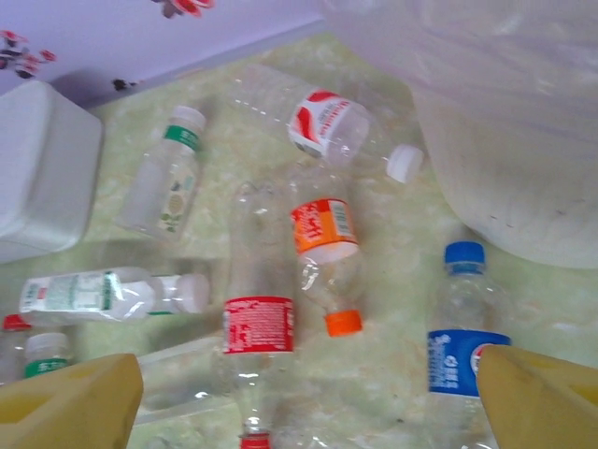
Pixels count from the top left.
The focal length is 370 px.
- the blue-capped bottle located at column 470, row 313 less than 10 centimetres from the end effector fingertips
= No.
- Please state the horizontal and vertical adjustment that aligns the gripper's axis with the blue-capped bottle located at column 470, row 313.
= Right: 13.6 centimetres / down: 11.8 centimetres.
